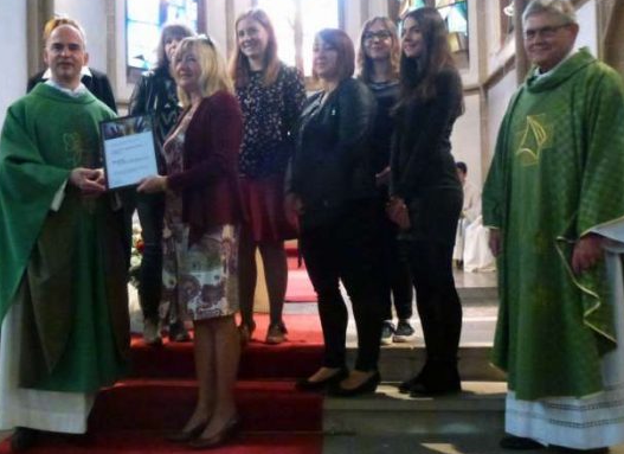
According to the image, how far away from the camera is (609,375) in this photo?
2.53 metres

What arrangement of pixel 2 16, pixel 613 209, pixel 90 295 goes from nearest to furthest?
pixel 613 209, pixel 90 295, pixel 2 16

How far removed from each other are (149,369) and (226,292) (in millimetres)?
848

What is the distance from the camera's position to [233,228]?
280 cm

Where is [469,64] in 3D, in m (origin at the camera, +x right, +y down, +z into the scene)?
(2.48, -2.55, 11.79)

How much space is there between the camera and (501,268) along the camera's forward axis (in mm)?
2797

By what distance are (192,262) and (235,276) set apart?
6.5 inches

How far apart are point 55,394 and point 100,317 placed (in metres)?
0.33

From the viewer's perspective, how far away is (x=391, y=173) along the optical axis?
118 inches

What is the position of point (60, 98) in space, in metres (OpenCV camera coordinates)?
(-0.97, -0.50, 2.94)

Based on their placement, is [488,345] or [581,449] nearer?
[581,449]

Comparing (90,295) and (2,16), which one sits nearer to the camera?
(90,295)

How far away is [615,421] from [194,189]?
1668 mm

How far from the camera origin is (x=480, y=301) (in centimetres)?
532

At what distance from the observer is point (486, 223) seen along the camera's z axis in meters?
2.85

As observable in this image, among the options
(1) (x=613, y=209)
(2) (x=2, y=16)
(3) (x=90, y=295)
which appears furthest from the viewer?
(2) (x=2, y=16)

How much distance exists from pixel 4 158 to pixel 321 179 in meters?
1.20

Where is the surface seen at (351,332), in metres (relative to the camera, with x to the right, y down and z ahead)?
(0.21, 0.55, 3.95)

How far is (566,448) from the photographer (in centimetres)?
258

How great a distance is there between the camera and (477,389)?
3.14 metres

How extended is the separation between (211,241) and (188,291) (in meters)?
0.20

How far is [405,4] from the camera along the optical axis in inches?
509

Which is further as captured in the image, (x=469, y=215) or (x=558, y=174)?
(x=469, y=215)
